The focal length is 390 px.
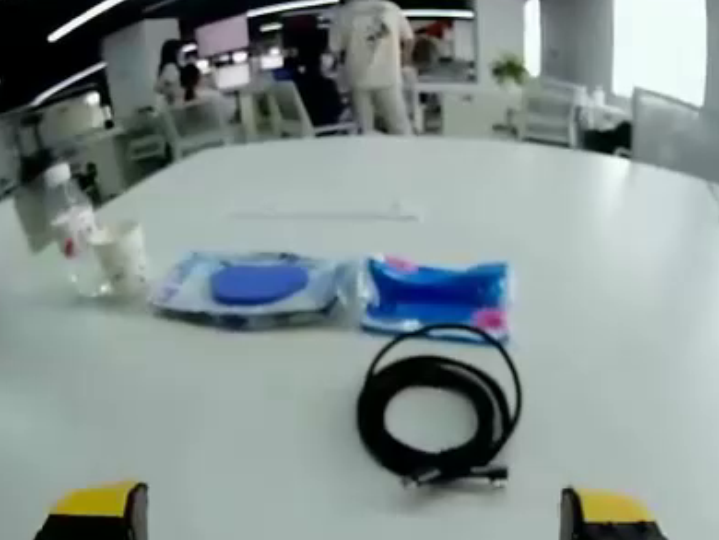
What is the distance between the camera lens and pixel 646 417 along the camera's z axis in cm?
22.6

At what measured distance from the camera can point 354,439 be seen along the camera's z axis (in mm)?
240

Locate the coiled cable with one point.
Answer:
[437, 408]

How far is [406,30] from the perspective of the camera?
2.34m

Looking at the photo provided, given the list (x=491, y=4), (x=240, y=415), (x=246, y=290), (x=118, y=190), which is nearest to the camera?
(x=240, y=415)

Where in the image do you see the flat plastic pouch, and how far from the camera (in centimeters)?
(434, 295), 35.0 centimeters

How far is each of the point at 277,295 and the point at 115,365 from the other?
177mm

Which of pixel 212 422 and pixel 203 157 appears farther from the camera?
pixel 203 157

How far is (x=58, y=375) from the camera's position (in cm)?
30.0

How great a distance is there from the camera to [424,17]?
4.79m

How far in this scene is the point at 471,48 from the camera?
4925mm

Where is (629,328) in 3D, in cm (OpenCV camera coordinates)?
(26.6, 4.9, 31.5)

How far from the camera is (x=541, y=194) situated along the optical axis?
0.63 meters

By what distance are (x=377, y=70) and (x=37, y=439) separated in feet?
8.88

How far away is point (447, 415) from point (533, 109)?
3.23 meters

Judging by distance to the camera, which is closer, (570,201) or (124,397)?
(124,397)

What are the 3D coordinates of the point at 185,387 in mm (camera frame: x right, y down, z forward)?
(-142, 93, 286)

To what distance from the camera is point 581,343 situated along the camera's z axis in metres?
0.30

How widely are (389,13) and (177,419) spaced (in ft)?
9.01
